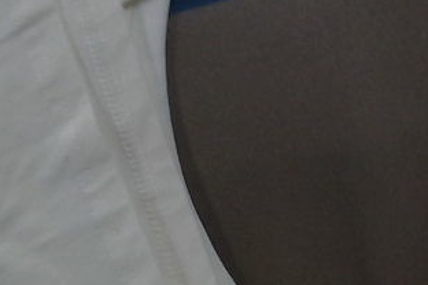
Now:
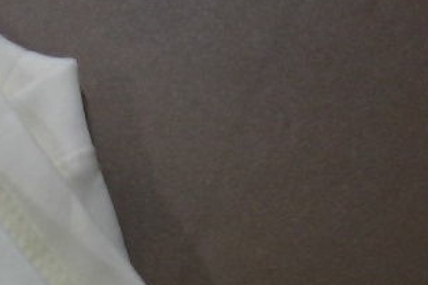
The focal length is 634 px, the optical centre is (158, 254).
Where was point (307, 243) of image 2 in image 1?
out of view
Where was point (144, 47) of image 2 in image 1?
out of view
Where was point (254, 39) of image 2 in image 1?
out of view
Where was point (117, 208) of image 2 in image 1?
out of view
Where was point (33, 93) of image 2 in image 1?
out of view
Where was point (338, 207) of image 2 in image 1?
out of view
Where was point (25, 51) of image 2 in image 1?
out of view
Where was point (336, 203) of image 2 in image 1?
out of view
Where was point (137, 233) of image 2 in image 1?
out of view
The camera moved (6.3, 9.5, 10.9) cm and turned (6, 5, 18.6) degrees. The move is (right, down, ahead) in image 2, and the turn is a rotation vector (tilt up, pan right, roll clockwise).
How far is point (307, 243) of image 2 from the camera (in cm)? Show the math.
Match in image 1: out of view, so can't triangulate
Estimated depth ≈ 15.0 cm
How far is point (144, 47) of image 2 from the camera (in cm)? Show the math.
Match in image 1: out of view, so can't triangulate
Estimated depth ≈ 15.8 cm
